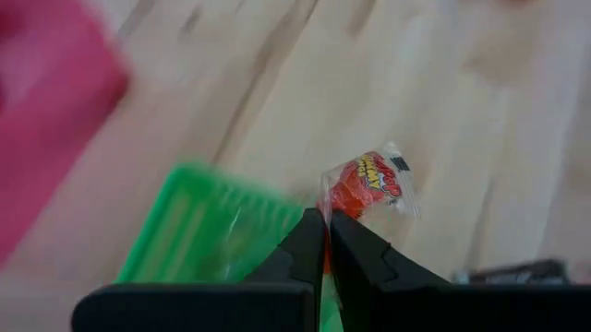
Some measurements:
So which is further, point 203,210 or point 160,41? -> point 160,41
Let me know the depth of point 162,160. [meters] Just the number. -> 0.211
What depth does the camera see point 30,38 at? [meters] Just the number. -> 0.227
Guess how far point 132,55 is from the lens. [meters] Just the number. -> 0.230
How far away from the viewer does point 301,69 sit? [meters] Just the number. -> 0.233
Can you tell how far point 542,100 is from the camera? [meters] Just the number. -> 0.235
Measure how far point 301,69 and point 162,160 are from each other. [meters] Just the number. -> 0.124
need distance point 30,38 to point 542,100
[meters] Just the number. -> 0.401
